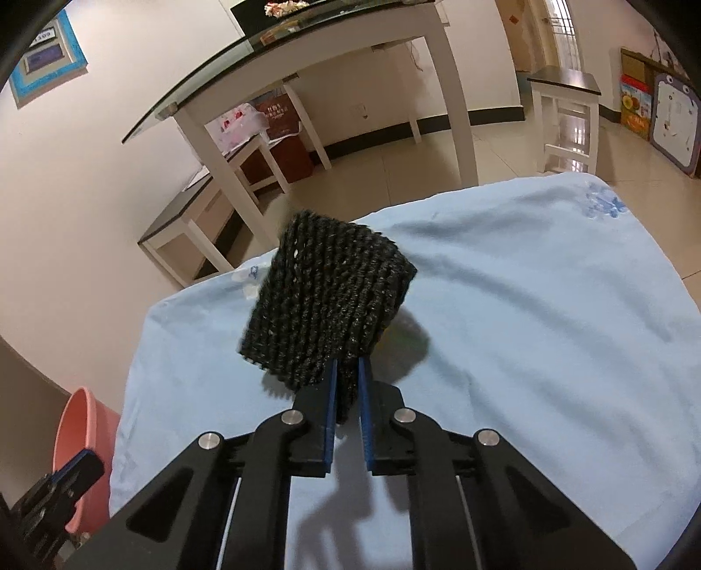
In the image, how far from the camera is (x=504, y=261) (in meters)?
0.147

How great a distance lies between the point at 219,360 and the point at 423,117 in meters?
1.795

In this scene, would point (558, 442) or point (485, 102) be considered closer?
point (558, 442)

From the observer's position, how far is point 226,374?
18.4 centimetres

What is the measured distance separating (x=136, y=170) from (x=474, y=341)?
135.3 centimetres

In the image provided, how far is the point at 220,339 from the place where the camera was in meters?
0.208

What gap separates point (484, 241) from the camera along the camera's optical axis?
0.160 metres

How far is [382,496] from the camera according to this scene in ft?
0.335

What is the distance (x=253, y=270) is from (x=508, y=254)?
0.198 metres

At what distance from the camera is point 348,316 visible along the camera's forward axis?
0.406ft

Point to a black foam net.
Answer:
(333, 311)

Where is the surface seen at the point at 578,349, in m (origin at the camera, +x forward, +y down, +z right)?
(0.101, 0.027, 0.120)

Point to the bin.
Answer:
(83, 421)

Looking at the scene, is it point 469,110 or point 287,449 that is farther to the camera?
point 469,110

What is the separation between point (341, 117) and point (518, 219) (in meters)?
1.695

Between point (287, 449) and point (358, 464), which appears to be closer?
point (287, 449)

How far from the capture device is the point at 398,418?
0.248ft

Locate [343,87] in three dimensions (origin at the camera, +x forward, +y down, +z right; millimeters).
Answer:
(1279, -1274, -34)

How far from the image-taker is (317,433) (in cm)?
7.4
